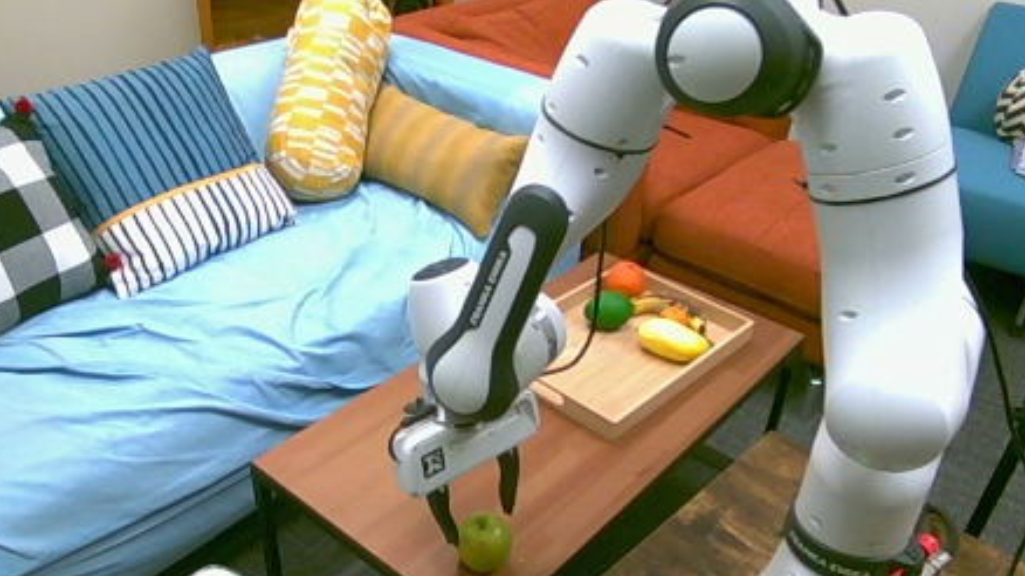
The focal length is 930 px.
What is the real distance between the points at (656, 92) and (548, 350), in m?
0.291
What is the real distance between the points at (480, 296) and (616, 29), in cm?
26.4
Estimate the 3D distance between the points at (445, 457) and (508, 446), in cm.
9.6
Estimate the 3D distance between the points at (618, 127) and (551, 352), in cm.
26.2
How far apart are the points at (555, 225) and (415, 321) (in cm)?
24.9
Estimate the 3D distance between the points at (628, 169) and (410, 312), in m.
0.305
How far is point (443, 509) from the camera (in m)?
1.109
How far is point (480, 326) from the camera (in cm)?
89.5
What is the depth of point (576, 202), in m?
0.836
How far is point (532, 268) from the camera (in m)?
0.853
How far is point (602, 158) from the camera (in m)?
0.826
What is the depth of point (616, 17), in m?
0.781
